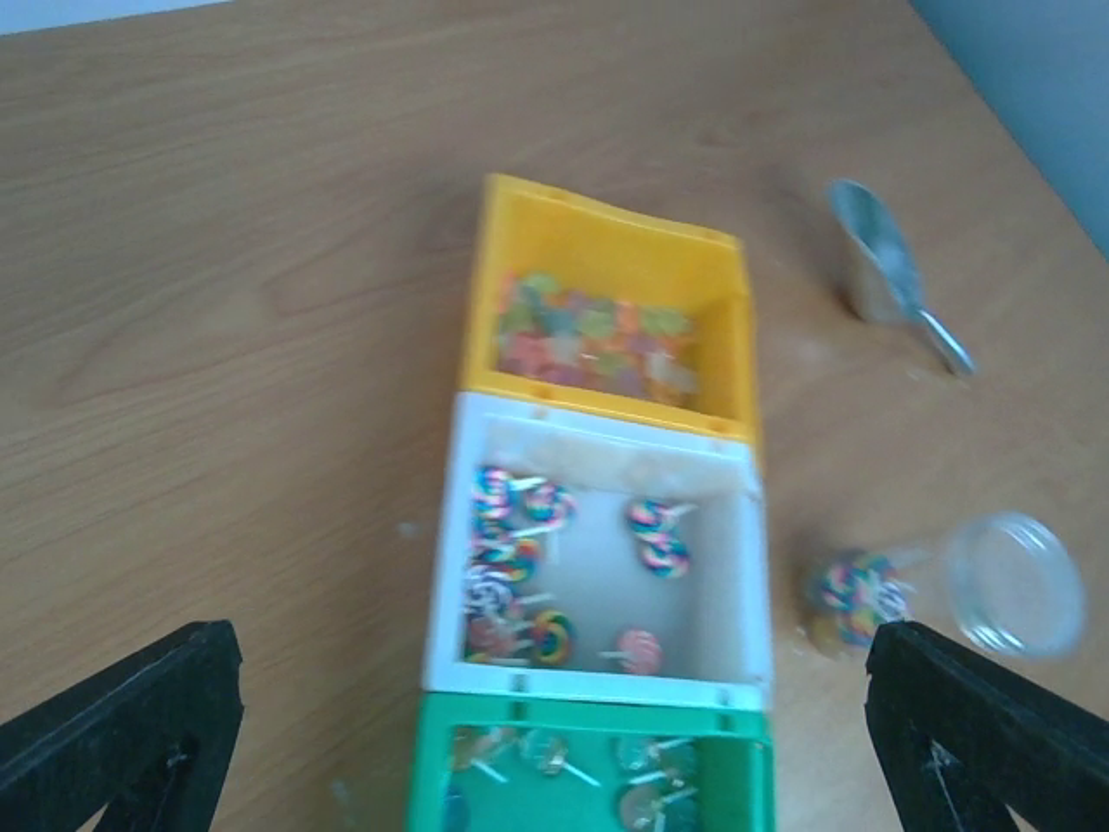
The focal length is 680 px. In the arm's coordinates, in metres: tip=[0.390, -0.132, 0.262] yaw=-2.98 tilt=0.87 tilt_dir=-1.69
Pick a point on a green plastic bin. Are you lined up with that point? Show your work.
Green plastic bin: pixel (733, 775)
Spot straight below the gripper: (386, 684)
Gap right in the picture ≈ 0.161 m
Gap up in the picture ≈ -0.039 m
Picture right, in the arm's axes = (cos(yaw), sin(yaw)) = (cos(-2.98), sin(-2.98)) = (-0.987, -0.161)
Picture up, in the arm's axes = (-sin(yaw), cos(yaw)) = (0.161, -0.987)
Move = gap right × picture right + gap up × picture up = 0.161 × (-0.987, -0.161) + (-0.039) × (0.161, -0.987) = (-0.165, 0.013) m
Goal = tip + move = (0.390, -0.132) + (-0.165, 0.013) = (0.225, -0.119) m
Length of the move = √((-0.165)² + 0.013²) = 0.166 m
Lined up (within 0.02 m)? 0.166 ≥ 0.02, so no
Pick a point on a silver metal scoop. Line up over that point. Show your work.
Silver metal scoop: pixel (884, 286)
Spot straight below the gripper: (386, 684)
Gap right in the picture ≈ 0.298 m
Gap up in the picture ≈ 0.246 m
Picture right, in the arm's axes = (cos(yaw), sin(yaw)) = (cos(-2.98), sin(-2.98)) = (-0.987, -0.161)
Picture up, in the arm's axes = (-sin(yaw), cos(yaw)) = (0.161, -0.987)
Move = gap right × picture right + gap up × picture up = 0.298 × (-0.987, -0.161) + 0.246 × (0.161, -0.987) = (-0.255, -0.291) m
Goal = tip + move = (0.390, -0.132) + (-0.255, -0.291) = (0.135, -0.423) m
Length of the move = √((-0.255)² + (-0.291)²) = 0.387 m
Lined up already (within 0.02 m)? 0.387 ≥ 0.02, so no
